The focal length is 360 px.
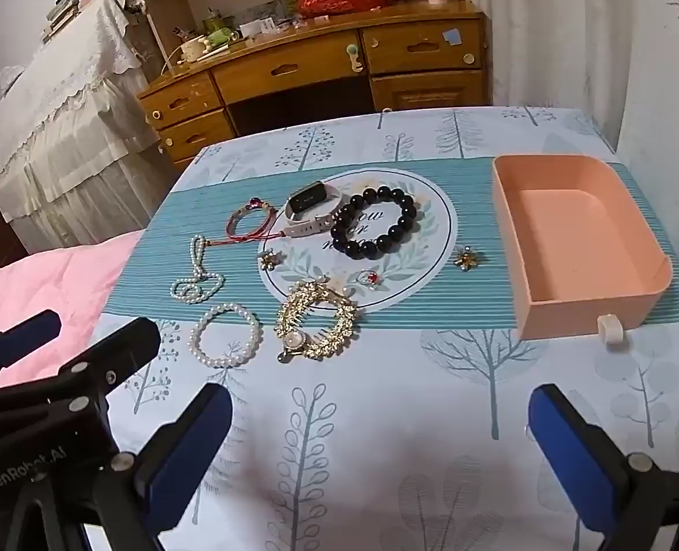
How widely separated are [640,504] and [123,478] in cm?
11.1

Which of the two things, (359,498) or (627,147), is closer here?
(359,498)

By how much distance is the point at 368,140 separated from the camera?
45.5 cm

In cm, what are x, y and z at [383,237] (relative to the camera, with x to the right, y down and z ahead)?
(4.0, -3.4, 31.3)

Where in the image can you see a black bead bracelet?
(375,222)

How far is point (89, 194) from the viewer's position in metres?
1.275

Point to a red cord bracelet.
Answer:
[248, 222]

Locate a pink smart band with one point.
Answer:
(313,216)

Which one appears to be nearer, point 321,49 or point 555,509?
point 555,509

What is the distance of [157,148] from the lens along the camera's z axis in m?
1.253

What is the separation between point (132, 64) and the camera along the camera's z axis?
1028mm

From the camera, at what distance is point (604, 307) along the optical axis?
18.8cm

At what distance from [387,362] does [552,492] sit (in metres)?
0.151

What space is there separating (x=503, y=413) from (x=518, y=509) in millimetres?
68

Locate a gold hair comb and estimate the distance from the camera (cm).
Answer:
[317,328], 28.7 cm

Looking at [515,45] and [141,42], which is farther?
[141,42]

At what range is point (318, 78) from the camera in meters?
0.942

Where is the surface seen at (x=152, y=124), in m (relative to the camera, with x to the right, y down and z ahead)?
(-0.723, -0.566, 1.111)

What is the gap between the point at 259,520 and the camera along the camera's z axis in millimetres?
198

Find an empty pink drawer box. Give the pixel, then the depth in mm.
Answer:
(636,256), 225 mm

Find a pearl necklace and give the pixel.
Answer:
(196,274)

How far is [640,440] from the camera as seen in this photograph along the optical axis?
15.3cm

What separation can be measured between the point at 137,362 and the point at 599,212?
388mm
